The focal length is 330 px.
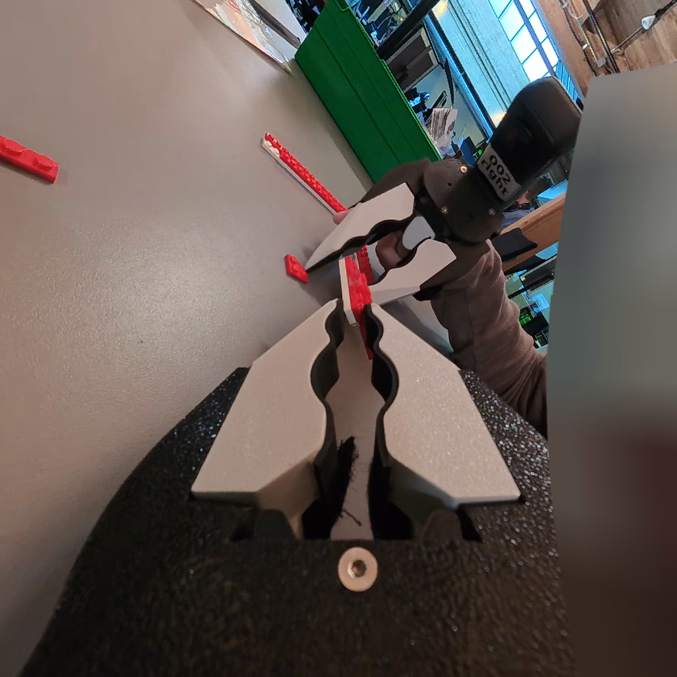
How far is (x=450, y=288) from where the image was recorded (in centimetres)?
32.3

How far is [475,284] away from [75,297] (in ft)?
1.02

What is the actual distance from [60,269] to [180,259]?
0.05m

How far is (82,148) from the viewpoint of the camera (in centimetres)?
14.4

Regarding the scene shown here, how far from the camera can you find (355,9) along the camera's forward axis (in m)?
4.89

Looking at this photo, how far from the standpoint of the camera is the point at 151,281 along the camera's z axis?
0.455ft

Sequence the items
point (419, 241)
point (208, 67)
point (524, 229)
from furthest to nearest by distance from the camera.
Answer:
point (524, 229)
point (208, 67)
point (419, 241)

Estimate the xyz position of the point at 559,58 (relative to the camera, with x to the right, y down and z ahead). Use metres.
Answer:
(3.340, -4.211, 4.795)

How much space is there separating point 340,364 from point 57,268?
0.479 feet

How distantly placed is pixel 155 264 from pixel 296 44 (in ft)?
2.16

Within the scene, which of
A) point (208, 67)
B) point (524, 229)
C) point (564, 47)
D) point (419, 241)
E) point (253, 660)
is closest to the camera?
point (253, 660)

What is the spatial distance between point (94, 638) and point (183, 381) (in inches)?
3.49

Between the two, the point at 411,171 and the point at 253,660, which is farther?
the point at 411,171

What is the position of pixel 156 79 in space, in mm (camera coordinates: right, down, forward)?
(-109, -158, 207)

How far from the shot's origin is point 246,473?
0.07 meters

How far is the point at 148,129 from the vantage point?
181mm

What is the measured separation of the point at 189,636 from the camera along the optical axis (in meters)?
0.04

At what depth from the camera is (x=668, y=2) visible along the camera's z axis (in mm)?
3404

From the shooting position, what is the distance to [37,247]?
0.368 feet

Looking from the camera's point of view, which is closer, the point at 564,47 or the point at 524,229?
the point at 524,229

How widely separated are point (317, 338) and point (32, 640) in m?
0.09

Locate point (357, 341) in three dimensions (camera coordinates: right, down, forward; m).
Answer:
(0.016, 0.002, 0.252)

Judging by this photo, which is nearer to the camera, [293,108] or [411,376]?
[411,376]
